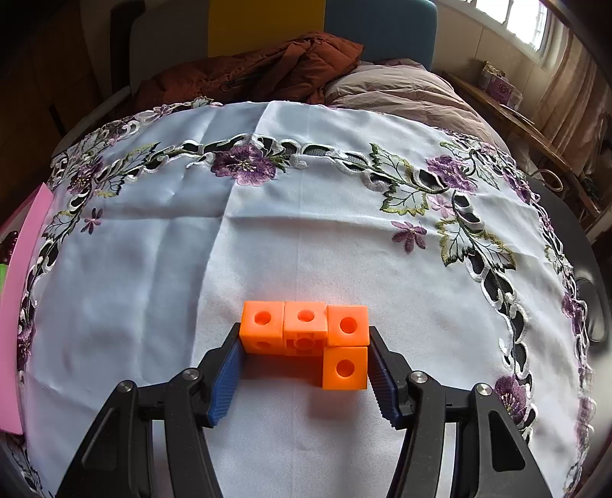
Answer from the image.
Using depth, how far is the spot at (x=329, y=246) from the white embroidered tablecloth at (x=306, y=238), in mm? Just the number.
15

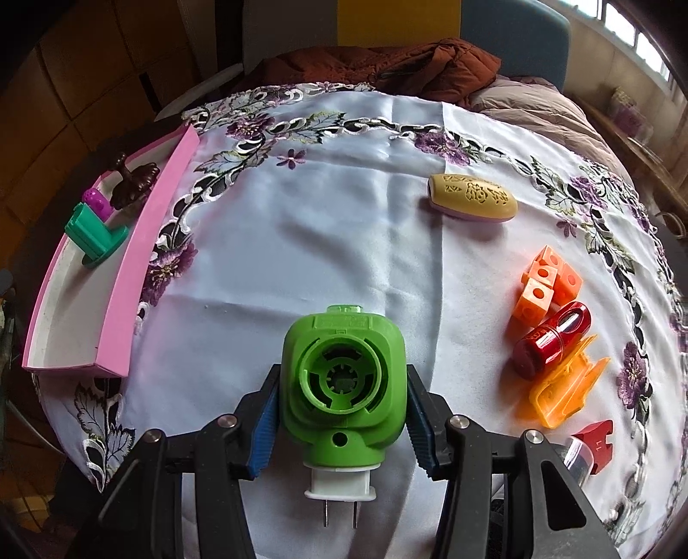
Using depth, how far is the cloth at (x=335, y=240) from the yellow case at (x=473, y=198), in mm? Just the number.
102

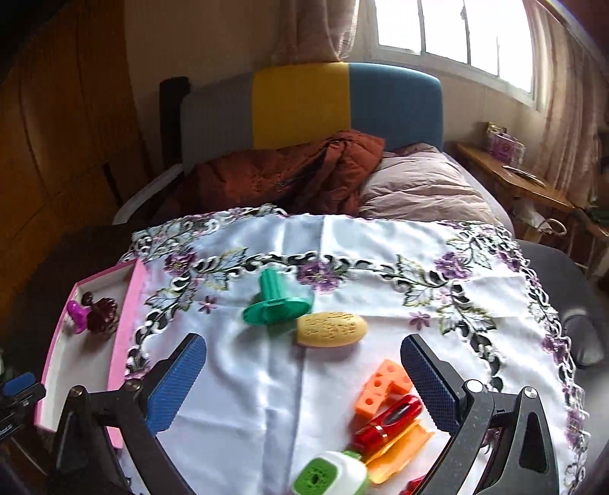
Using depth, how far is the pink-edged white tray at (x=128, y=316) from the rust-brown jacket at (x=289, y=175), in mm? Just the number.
528

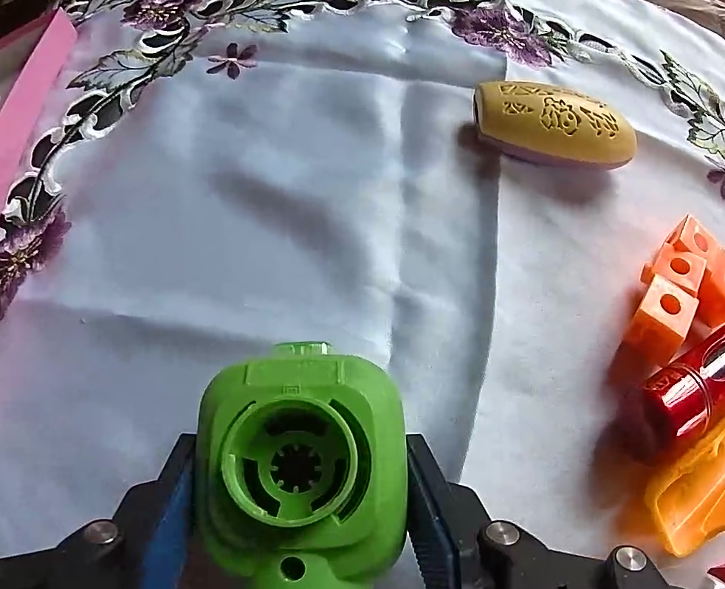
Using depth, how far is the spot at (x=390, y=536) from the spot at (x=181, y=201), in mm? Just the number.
142

